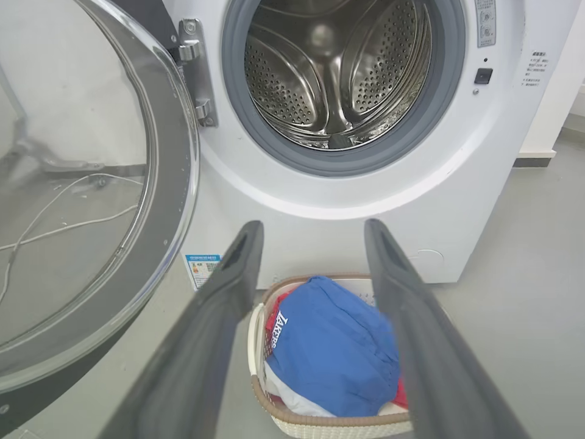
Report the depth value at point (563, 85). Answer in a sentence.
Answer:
Point (563, 85) is at a depth of 93.9 centimeters.
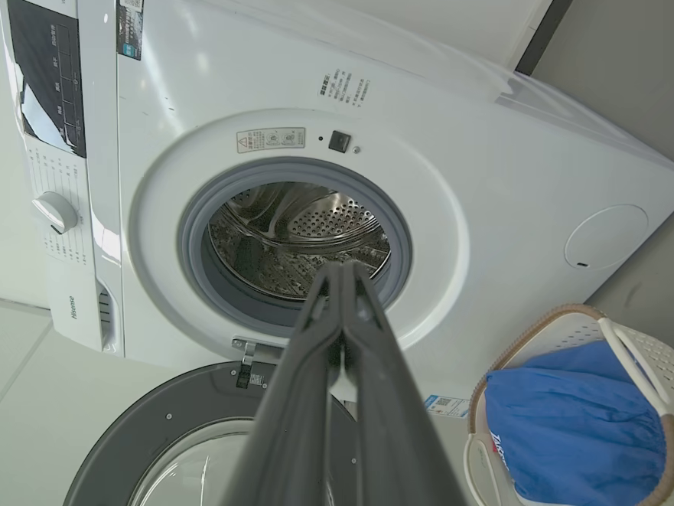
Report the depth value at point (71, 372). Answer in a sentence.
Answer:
Point (71, 372) is at a depth of 115.2 centimeters.
